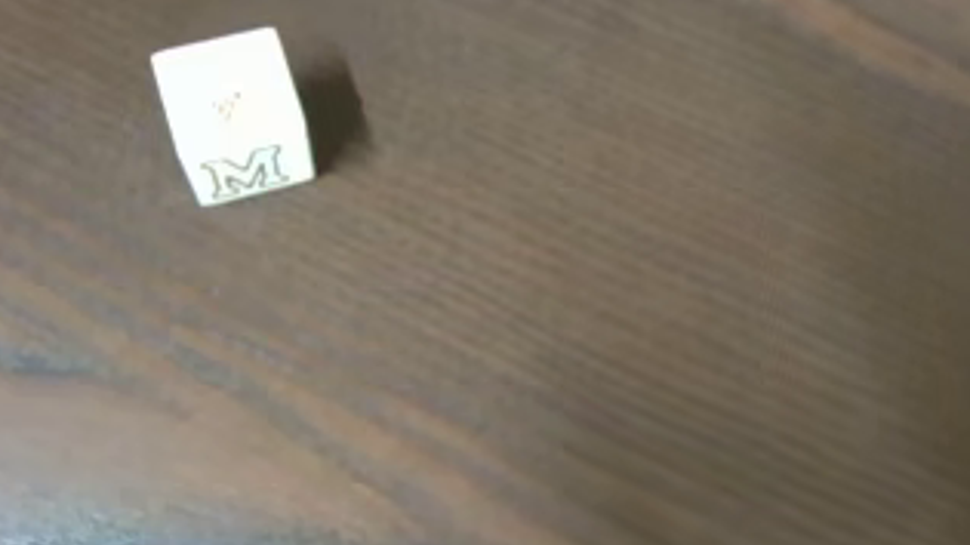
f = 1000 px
The width across the block seen at (226, 81) works out to 0.030 m.
